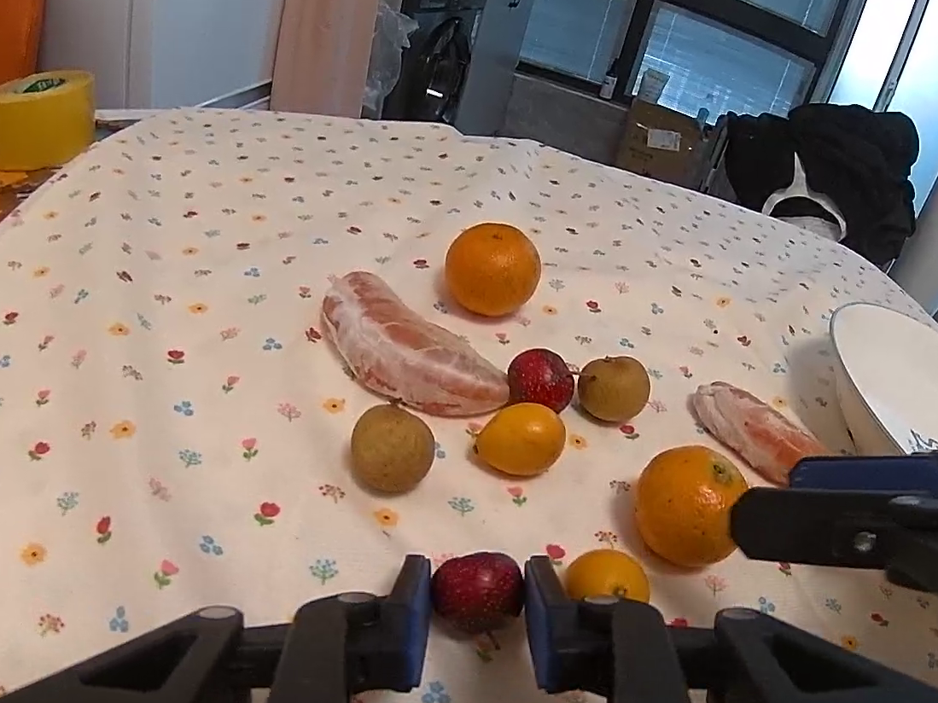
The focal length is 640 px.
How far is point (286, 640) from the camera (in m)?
0.09
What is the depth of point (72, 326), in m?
0.20
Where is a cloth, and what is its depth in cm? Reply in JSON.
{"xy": [101, 441], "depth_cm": 17.5}
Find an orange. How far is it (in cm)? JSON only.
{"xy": [489, 260], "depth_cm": 26.3}
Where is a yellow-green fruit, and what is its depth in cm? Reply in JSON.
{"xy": [390, 441], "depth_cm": 18.6}
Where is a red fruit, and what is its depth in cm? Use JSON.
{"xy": [537, 376], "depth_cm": 22.7}
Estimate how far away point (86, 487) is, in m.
0.16
